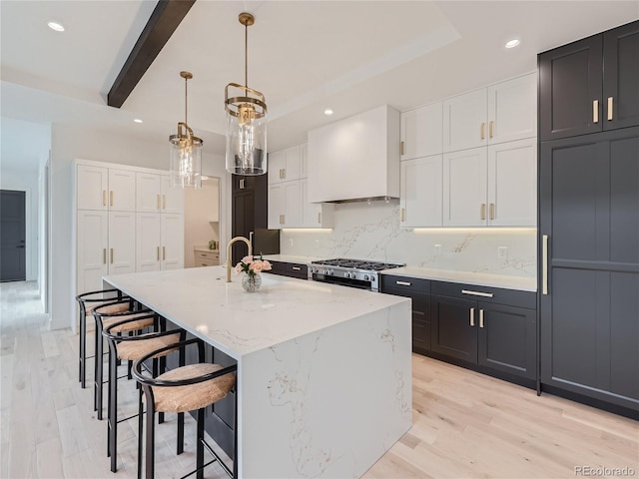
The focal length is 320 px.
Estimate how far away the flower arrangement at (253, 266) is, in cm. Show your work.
Opposite edges: (236, 264), (271, 269)
Actual size ≈ 26.1 cm
Apparent size = √((271 - 236)² + (269 - 264)²) = 35 px
Distance = focal length × actual size / apparent size = 320 × 26.1 / 35 = 238.6 cm
